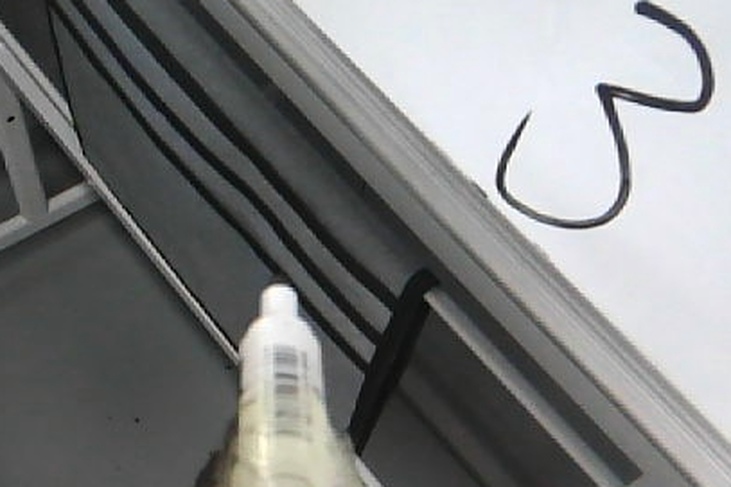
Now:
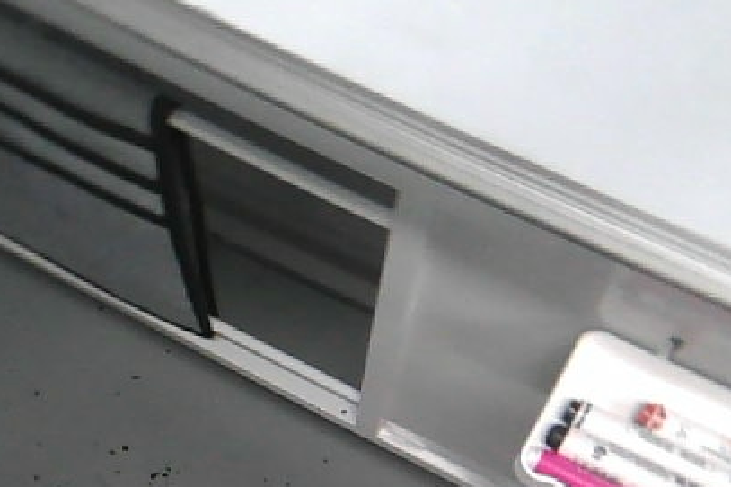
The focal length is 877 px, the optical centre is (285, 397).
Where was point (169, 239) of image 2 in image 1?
[360, 383]
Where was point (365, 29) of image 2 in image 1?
[712, 350]
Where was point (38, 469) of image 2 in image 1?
out of view
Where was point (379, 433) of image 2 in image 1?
out of view
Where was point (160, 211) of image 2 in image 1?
[367, 358]
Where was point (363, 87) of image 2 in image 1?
[681, 399]
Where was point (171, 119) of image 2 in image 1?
[428, 295]
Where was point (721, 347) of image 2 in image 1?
out of view
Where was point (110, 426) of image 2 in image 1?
[190, 481]
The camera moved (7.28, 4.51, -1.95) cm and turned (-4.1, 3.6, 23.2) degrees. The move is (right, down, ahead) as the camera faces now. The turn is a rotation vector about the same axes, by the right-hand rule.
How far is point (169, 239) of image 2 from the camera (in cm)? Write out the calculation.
In image 1: (360, 383)
Lens distortion: small
With the camera's turn undone = (360, 383) rotated by (4.1, -3.6, -23.2) degrees = (282, 304)
Parallax in x = 282 - 169 = 113 px
Pixels from centre = 282 - 285 = -3 px
Depth = (focal length · move right - pixels from centre · move ahead) / parallax = (877 · 7.28 - (-3) · (-1.95)) / 113 = (6384.56 - 5.85) / 113 = 6378.71 / 113 = 56.4 cm
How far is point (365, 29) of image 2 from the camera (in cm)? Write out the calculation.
In image 1: (712, 350)
Lens distortion: small
With the camera's turn undone = (712, 350) rotated by (4.1, -3.6, -23.2) degrees = (588, 139)
Parallax in x = 588 - 365 = 223 px
Pixels from centre = 588 - 285 = 303 px
Depth = (focal length · move right - pixels from centre · move ahead) / parallax = (877 · 7.28 - 303 · (-1.95)) / 223 = (6384.56 - (-590.85)) / 223 = 6975.41 / 223 = 31.3 cm
